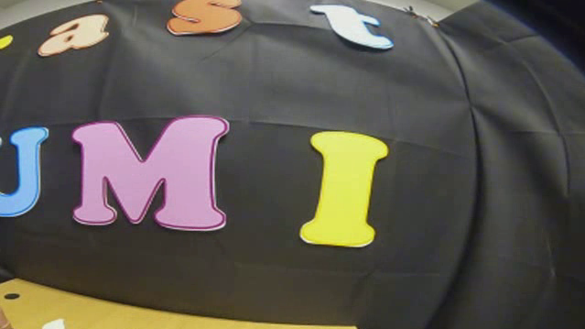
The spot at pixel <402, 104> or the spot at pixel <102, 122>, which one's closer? The spot at pixel <102, 122>.
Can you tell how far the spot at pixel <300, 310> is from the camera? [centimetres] ~57.6 cm.
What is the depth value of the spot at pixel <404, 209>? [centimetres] ~60.2 cm.
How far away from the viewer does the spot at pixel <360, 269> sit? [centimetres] ~58.8 cm.
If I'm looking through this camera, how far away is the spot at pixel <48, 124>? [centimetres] ~49.4 cm.
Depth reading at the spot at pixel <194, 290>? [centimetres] ~53.8 cm.
